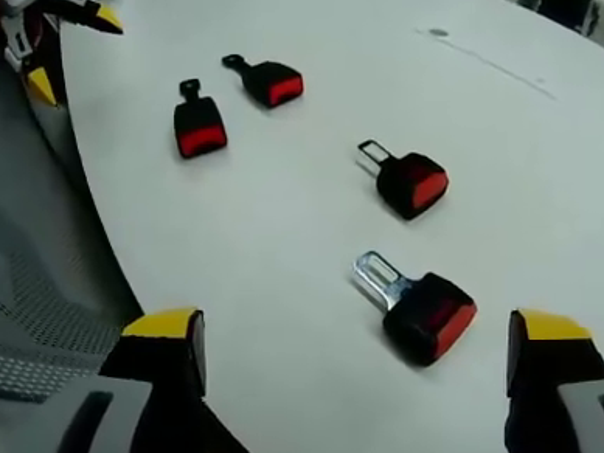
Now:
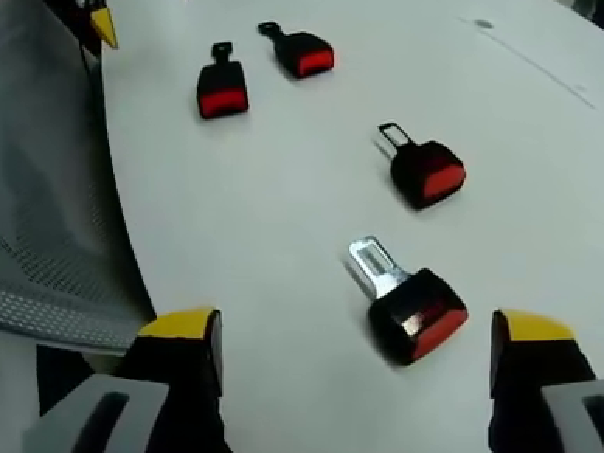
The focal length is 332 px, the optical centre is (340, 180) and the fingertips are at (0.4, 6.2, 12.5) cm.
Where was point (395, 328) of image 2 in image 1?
[412, 333]
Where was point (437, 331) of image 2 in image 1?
[451, 329]
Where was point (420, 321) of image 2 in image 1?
[434, 323]
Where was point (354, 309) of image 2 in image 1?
[369, 323]
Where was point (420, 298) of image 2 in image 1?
[430, 302]
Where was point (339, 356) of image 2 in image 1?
[356, 365]
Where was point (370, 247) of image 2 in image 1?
[372, 262]
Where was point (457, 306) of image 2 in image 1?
[466, 302]
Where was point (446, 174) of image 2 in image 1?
[430, 182]
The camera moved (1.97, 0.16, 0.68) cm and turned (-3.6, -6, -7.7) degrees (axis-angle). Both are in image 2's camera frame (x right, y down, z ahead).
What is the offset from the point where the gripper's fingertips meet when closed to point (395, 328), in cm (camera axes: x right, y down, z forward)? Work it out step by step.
Match in image 1: (412, 333)
Lens distortion: large, but it has little effect on this depth
Without the rotation = (412, 333) rotated by (3.6, 6, 7.7) degrees = (427, 322)
Shift in x = 427 - 395 = 32 px
Pixels from centre = 427 - 340 = 87 px
Depth = (focal length * move right - pixels from centre * move ahead) / shift = (332 * 1.97 - 87 * 0.68) / 32 = (654.04 - 59.16) / 32 = 594.88 / 32 = 18.6 cm
Right of the camera ≈ 3.4 cm
Down from the camera ≈ 9.0 cm
Offset = (right, down, depth) - fingertips = (3.4, 9.0, 18.6) - (0.4, 6.2, 12.5) = (3.0, 2.8, 6.1) cm
Between the fingers? no
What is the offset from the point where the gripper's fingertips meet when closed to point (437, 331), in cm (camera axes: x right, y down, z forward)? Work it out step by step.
Match in image 1: (451, 329)
Lens distortion: large, but it has little effect on this depth
Without the rotation = (451, 329) rotated by (3.6, 6, 7.7) degrees = (467, 326)
Shift in x = 467 - 437 = 30 px
Pixels from centre = 467 - 340 = 127 px
Depth = (focal length * move right - pixels from centre * move ahead) / shift = (332 * 1.97 - 127 * 0.68) / 30 = (654.04 - 86.36) / 30 = 567.68 / 30 = 18.9 cm
Right of the camera ≈ 6.2 cm
Down from the camera ≈ 9.6 cm
Offset = (right, down, depth) - fingertips = (6.2, 9.6, 18.9) - (0.4, 6.2, 12.5) = (5.8, 3.4, 6.4) cm
Between the fingers? no
